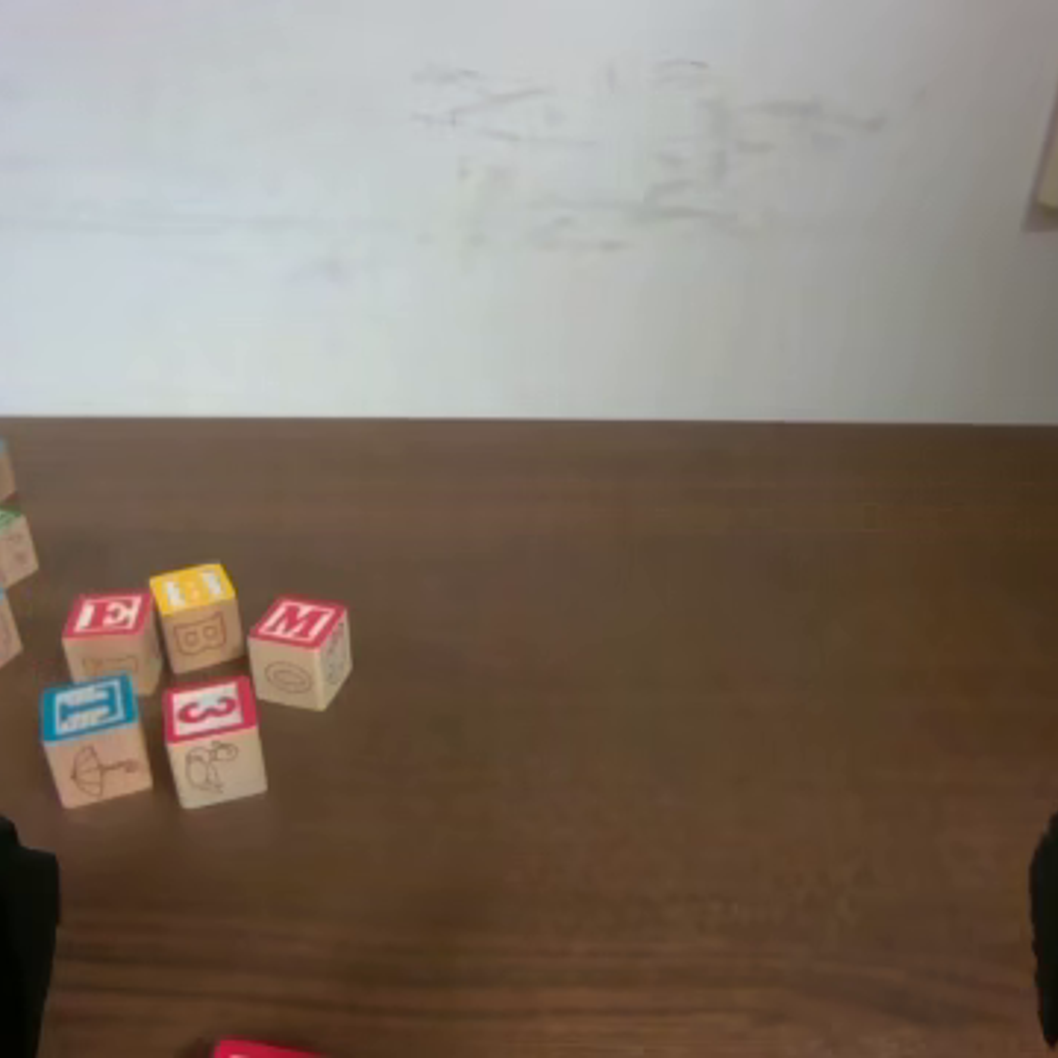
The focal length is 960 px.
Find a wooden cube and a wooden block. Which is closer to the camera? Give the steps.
Wooden cube: pixel (95, 750), depth ≈ 32.3 cm
Wooden block: pixel (304, 636), depth ≈ 36.7 cm
Depths: 32.3 < 36.7
Answer: wooden cube
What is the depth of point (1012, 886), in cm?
30.4
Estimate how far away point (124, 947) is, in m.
0.28
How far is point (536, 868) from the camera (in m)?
0.31
